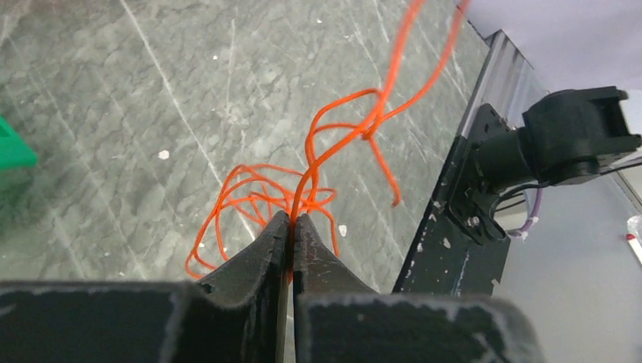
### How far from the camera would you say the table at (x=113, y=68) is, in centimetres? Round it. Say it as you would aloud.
Twenty-six centimetres

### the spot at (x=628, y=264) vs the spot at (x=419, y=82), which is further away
The spot at (x=628, y=264)

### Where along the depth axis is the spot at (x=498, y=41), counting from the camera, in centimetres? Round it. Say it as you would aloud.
Sixty-one centimetres

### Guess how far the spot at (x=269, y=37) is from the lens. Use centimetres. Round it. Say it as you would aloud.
Thirty-five centimetres

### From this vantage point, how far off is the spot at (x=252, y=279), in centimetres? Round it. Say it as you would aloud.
Eight centimetres

